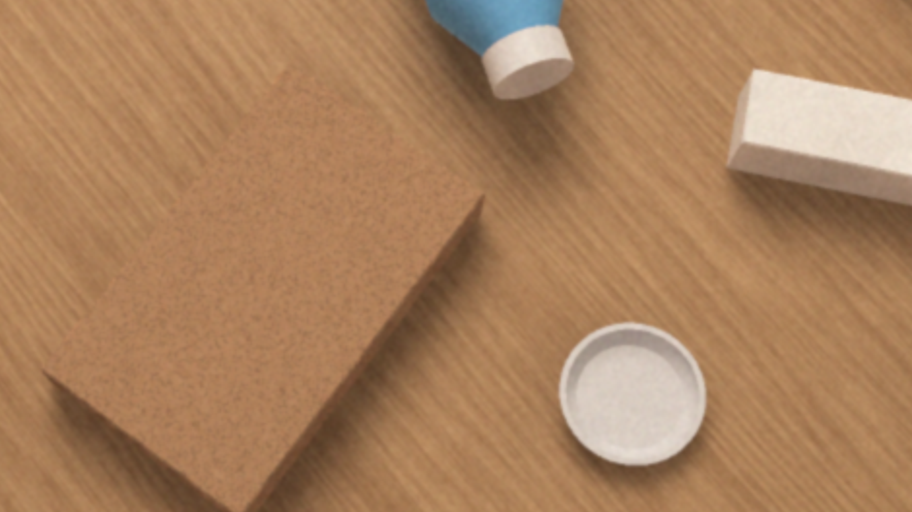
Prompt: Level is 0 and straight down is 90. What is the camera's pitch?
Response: 72 degrees

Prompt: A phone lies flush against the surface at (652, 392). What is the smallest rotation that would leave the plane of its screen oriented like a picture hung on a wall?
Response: 90 degrees

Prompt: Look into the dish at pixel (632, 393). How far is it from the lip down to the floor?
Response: 6 mm

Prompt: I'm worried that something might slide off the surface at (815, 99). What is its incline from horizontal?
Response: 0 degrees

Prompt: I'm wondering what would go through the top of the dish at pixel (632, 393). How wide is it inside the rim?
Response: 46 mm

